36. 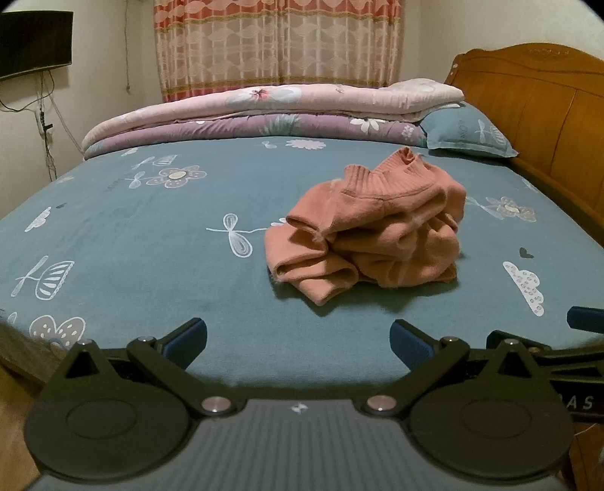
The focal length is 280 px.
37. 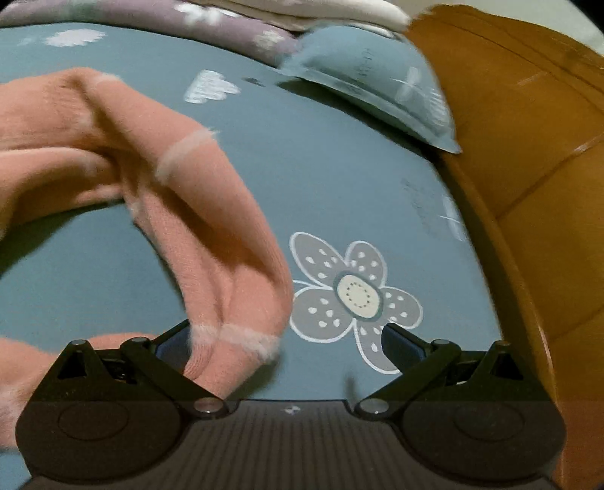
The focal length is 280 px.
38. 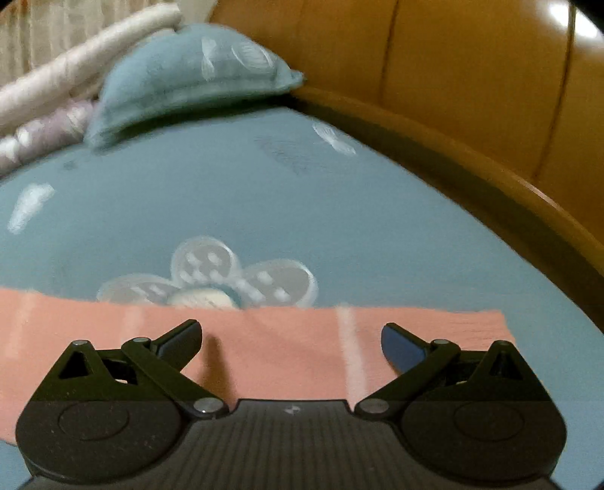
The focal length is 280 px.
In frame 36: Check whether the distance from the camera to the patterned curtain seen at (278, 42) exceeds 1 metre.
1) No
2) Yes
2) Yes

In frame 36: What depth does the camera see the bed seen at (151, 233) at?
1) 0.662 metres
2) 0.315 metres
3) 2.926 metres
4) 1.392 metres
2) 0.315 metres

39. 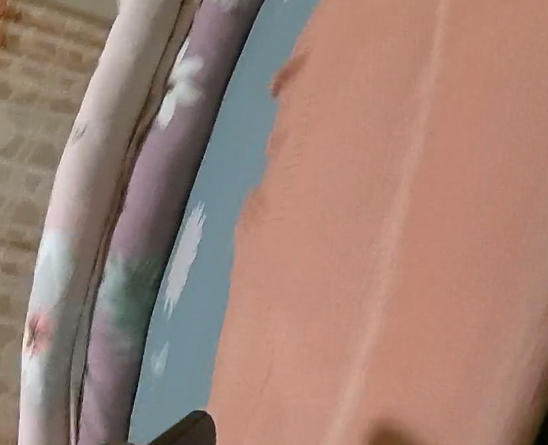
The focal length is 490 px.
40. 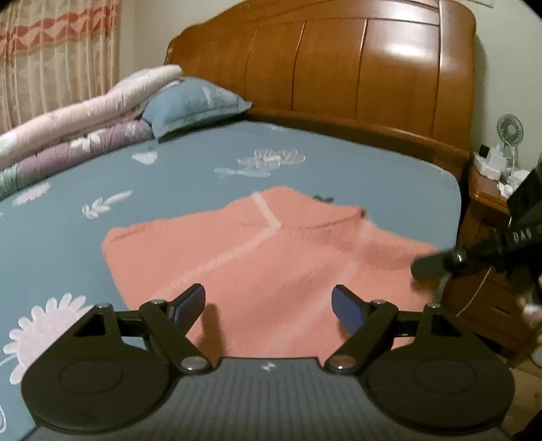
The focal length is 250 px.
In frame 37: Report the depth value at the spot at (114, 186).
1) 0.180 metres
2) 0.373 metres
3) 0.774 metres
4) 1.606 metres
1) 0.180 metres

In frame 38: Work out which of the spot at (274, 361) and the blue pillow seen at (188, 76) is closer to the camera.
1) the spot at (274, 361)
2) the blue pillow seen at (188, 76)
1) the spot at (274, 361)

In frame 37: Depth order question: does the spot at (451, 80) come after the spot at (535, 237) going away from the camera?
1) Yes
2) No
1) Yes

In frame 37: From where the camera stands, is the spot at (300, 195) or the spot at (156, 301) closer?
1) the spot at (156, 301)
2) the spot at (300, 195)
1) the spot at (156, 301)

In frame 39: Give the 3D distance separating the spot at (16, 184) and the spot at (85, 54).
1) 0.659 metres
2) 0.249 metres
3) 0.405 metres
1) 0.659 metres

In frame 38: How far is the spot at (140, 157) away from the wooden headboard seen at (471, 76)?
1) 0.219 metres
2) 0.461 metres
2) 0.461 metres

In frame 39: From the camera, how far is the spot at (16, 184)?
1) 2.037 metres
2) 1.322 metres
1) 2.037 metres

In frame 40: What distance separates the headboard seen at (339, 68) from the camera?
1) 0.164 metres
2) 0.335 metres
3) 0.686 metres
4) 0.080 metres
3) 0.686 metres

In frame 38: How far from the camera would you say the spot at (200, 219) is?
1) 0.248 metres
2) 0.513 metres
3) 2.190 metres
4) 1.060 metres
1) 0.248 metres

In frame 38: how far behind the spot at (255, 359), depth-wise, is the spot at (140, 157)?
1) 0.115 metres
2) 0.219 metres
2) 0.219 metres

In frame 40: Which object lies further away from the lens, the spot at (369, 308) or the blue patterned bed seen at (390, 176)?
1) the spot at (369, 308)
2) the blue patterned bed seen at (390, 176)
2) the blue patterned bed seen at (390, 176)

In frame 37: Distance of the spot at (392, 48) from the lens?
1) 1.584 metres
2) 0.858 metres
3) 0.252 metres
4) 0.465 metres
4) 0.465 metres

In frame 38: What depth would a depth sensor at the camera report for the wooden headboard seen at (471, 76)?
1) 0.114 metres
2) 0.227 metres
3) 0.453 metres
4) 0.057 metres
2) 0.227 metres

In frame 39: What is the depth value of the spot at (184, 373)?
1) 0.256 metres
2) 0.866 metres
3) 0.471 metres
3) 0.471 metres

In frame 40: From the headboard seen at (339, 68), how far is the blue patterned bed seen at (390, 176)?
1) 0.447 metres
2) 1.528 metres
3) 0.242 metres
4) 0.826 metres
1) 0.447 metres

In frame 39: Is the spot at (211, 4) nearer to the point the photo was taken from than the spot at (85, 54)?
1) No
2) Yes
2) Yes

